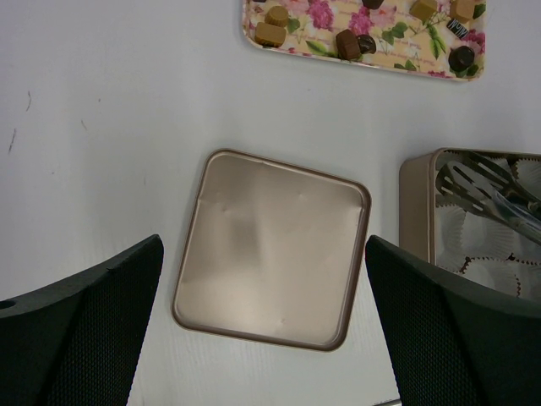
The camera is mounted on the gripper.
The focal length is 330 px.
Q1. The tray located at <313, 38> is fixed in place; which horizontal direction should the box located at <416, 212> be shifted to reach it?
A1. Left.

Q2. With respect to the picture, does the tray located at <313, 38> head down or up to reach the box located at <416, 212>?
A2. Down.

Q3. Would the fingertips move past the tray located at <313, 38> with the gripper advancing 100 mm? Return a boolean.
A3. False

